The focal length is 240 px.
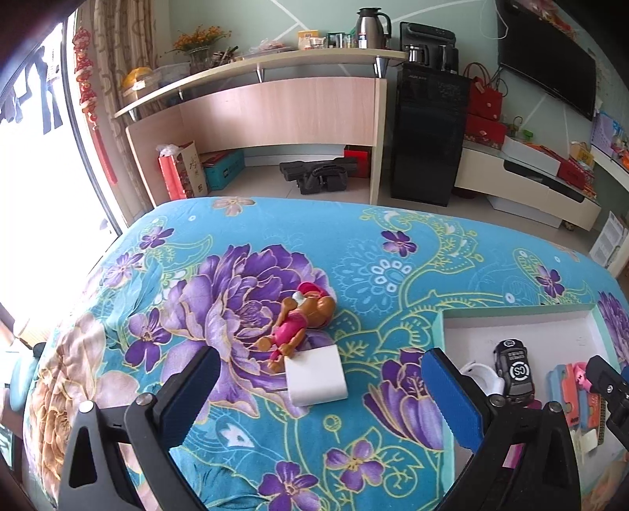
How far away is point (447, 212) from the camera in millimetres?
1099

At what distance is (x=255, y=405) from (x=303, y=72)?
5.149 feet

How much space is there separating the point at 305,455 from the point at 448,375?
0.126m

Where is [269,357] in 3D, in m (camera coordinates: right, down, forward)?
(-0.044, 0.071, 0.203)

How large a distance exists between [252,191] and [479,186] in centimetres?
127.0

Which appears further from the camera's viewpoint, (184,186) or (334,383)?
(184,186)

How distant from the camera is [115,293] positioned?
24.6cm

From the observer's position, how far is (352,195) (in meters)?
1.143

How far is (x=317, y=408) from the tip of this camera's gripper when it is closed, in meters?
0.079

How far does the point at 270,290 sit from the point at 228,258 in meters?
0.081

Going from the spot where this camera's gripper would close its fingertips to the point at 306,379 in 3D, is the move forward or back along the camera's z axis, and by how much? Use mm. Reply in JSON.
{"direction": "forward", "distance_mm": 33}

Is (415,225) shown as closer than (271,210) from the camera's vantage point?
Yes

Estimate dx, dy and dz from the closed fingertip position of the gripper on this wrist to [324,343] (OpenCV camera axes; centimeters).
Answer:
(0.5, 2.4, 7.9)

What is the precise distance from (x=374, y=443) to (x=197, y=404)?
13.6cm

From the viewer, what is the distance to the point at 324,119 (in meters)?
1.089

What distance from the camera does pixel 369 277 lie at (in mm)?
252

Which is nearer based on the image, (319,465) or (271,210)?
(319,465)

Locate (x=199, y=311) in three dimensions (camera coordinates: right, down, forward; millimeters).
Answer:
(-128, 36, 234)

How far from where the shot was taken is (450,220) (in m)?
0.313

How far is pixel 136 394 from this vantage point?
6.51 inches

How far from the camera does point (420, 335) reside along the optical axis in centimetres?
20.9

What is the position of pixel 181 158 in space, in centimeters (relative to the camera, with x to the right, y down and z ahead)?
(-71.7, -62.0, 100.1)

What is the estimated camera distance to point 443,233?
0.292 metres

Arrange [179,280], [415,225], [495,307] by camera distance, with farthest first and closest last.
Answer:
[415,225] → [179,280] → [495,307]

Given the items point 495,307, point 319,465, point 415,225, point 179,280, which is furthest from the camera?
point 415,225

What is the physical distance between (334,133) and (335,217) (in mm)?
1077

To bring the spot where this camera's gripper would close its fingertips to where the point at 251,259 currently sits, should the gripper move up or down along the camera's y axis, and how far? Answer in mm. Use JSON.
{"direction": "up", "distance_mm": 56}
